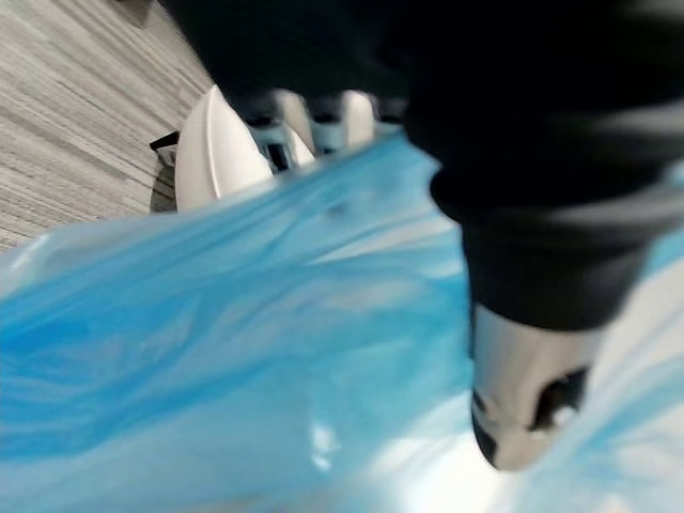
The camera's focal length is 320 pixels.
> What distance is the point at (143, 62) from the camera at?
About 1119 millimeters
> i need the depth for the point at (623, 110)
About 43 millimeters
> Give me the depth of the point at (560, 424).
About 76 millimeters
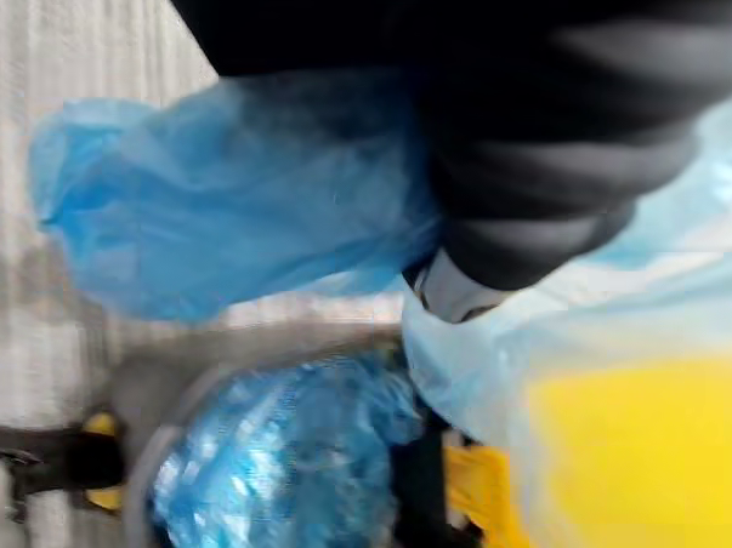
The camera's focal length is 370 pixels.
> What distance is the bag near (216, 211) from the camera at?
About 89 millimeters
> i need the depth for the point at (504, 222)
About 61 millimeters
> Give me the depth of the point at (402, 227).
About 80 millimeters
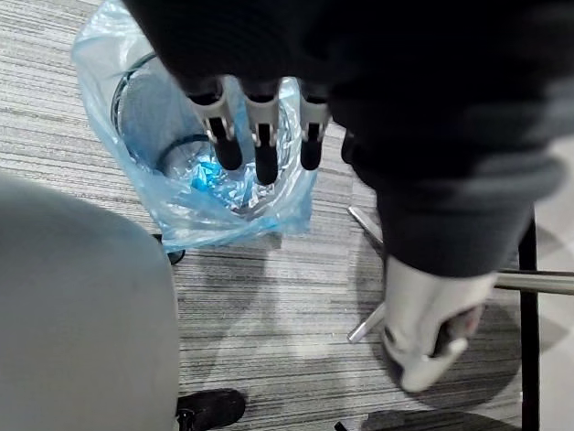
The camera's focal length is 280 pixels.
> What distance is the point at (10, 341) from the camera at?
About 80 millimeters
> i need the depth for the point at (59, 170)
About 494 millimeters
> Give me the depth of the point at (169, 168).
About 527 millimeters
